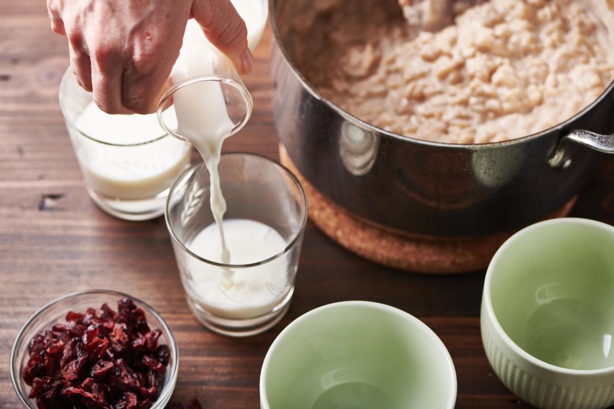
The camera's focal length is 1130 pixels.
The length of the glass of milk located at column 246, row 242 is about 0.110 m.
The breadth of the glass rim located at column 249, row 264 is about 0.084 m.
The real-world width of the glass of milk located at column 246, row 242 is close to 0.077 m.
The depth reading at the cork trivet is 0.705 m.
